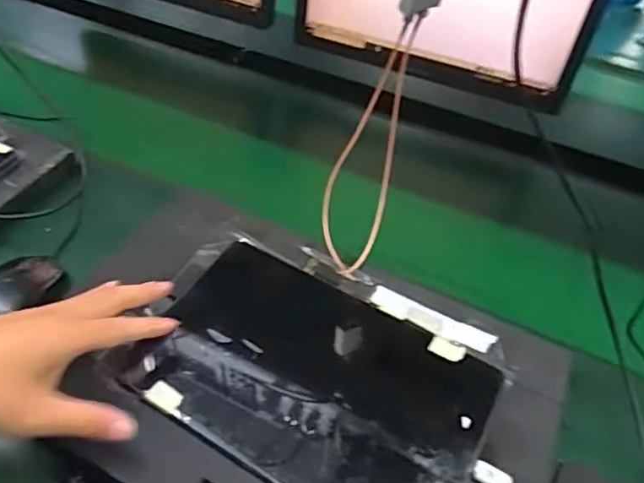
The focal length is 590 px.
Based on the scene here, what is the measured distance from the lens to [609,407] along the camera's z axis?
496mm

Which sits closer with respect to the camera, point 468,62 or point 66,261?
point 66,261

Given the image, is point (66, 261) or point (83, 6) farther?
point (83, 6)

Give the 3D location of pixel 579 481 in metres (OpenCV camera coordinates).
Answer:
(0.184, 0.172, 0.459)

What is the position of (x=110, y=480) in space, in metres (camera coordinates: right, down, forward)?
(-0.144, 0.160, 0.406)

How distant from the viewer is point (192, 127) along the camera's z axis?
73.4cm

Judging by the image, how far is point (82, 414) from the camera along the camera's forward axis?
1.226ft

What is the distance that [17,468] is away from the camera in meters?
0.408

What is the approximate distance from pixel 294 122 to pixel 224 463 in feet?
1.806

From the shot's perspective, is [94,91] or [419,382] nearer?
[94,91]

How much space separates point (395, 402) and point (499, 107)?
1.365ft

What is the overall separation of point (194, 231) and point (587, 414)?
0.361 meters

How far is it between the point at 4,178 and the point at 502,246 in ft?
1.685

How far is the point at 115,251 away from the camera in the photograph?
54.5 cm

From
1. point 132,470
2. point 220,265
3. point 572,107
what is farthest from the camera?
point 572,107

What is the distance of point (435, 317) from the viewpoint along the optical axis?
0.506 metres

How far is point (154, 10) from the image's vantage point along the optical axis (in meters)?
0.853

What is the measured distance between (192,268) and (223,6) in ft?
1.537

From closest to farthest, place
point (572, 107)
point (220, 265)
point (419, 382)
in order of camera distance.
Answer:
point (220, 265), point (419, 382), point (572, 107)

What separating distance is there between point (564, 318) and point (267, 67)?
51.8cm

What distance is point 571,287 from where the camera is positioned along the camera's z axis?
614 mm

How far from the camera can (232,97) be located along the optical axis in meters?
0.869

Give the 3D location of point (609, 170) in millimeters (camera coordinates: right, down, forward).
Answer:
(368, -94, 788)
